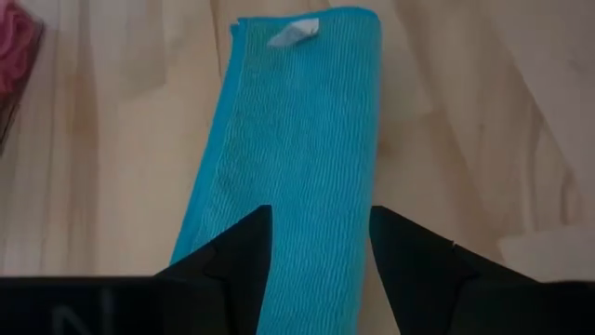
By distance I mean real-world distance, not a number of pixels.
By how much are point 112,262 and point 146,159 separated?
0.076 m

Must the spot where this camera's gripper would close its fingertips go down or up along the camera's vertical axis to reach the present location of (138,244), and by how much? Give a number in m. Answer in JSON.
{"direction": "down", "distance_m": 0.032}

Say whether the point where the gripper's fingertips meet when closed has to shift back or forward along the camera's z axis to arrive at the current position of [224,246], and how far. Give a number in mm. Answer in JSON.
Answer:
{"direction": "back", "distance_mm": 37}

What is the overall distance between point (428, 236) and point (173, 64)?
239 mm

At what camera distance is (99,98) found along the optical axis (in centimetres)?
25.5

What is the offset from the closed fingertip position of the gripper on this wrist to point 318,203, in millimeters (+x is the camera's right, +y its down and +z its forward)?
(0, -2, 49)

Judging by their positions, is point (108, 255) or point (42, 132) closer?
point (108, 255)

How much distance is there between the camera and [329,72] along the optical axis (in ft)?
0.574

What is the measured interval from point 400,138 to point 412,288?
122 millimetres

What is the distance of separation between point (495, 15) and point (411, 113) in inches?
3.35

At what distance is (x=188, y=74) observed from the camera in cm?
23.8

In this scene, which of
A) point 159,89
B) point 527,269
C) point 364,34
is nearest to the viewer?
point 527,269

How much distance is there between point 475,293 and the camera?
0.054 m

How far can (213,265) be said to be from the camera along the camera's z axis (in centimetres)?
6.3

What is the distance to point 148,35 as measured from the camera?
261 mm

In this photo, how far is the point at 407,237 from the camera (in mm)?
79

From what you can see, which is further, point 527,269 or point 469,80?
point 469,80

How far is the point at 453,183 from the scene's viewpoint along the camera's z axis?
0.169m

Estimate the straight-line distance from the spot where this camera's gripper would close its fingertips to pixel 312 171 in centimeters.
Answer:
5.7

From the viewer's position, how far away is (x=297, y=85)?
0.181m

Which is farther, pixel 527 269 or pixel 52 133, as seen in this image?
pixel 52 133

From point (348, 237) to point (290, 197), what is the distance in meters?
0.037

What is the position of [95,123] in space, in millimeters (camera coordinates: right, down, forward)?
(-170, -39, 248)

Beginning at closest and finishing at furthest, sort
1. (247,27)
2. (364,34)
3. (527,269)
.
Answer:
(527,269) < (364,34) < (247,27)

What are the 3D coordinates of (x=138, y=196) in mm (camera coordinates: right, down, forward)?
(-117, 19, 217)

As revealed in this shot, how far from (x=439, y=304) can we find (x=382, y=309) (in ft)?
0.348

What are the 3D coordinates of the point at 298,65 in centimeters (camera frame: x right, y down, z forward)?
(-0.1, -6.4, 18.3)
